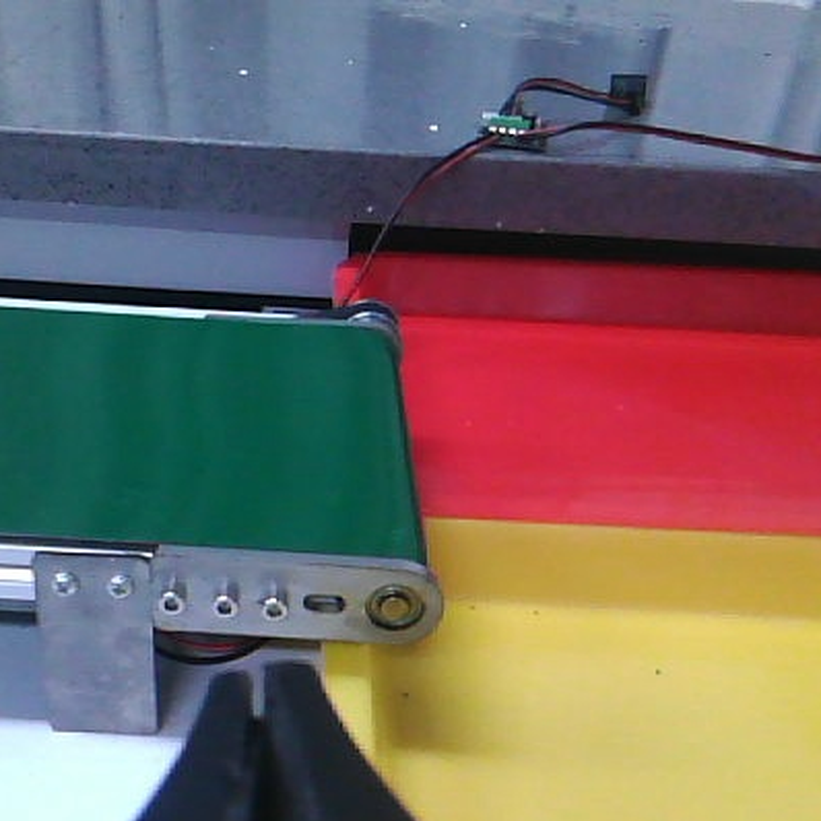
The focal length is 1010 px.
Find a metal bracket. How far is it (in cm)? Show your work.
Pixel: (91, 597)
Opposite edges: (40, 644), (152, 639)
Size in pixels = √((152 − 40)² + (644 − 639)²) = 112 px
True size ≈ 3.4 cm
Distance = focal length × true size ÷ size in pixels = 1010 × 3.4 ÷ 112 = 30.7 cm
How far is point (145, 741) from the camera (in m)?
0.32
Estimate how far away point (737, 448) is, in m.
0.46
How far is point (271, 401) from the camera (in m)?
0.35
